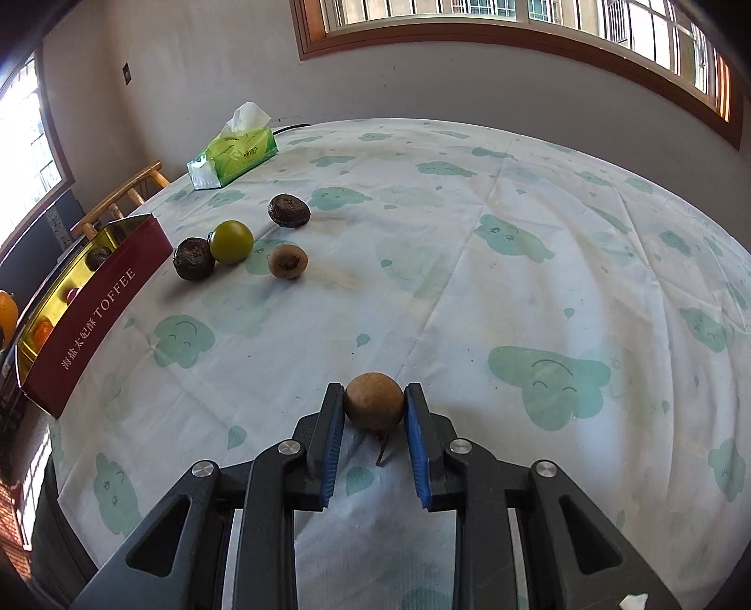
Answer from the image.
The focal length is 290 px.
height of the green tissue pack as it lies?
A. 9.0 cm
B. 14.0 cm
A.
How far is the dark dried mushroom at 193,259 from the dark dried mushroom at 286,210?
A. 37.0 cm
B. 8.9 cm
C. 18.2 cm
B.
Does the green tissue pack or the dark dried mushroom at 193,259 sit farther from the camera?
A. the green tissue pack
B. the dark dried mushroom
A.
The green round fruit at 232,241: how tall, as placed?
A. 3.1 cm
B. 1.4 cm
A.
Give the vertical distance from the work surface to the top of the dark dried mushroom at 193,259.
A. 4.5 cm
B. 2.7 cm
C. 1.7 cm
B.
